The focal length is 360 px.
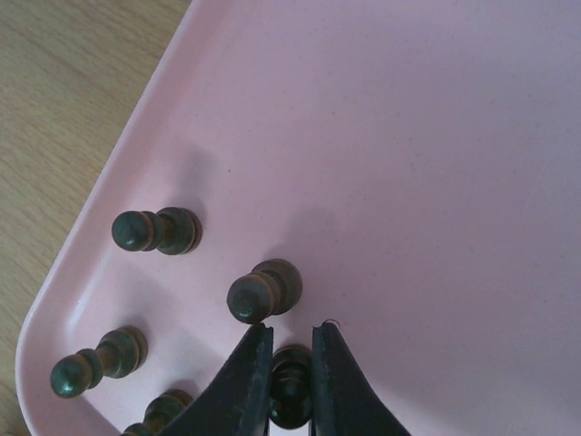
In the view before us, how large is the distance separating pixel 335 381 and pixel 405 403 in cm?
4.8

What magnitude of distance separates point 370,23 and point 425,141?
0.126 feet

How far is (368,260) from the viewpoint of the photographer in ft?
0.332

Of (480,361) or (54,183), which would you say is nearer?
(480,361)

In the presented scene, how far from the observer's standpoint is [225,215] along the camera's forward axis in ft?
0.370

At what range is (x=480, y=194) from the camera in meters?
0.094

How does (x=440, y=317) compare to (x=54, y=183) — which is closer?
(x=440, y=317)

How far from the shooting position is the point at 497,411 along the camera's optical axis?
9.2 centimetres

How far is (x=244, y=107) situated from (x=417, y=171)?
0.056 m

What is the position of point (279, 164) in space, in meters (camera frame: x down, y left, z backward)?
(-0.016, 0.004, -0.109)

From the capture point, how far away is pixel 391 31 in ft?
0.332

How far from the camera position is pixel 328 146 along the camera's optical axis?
0.345ft

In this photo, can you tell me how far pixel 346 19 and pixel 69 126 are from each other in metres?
0.107

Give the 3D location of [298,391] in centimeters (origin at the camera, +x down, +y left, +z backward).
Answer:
(4.1, -0.2, -8.4)

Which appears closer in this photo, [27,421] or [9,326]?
[27,421]

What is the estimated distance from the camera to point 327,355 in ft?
0.236

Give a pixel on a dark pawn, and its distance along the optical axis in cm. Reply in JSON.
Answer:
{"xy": [290, 385], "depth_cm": 8.5}

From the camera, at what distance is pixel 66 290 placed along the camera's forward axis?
0.398ft
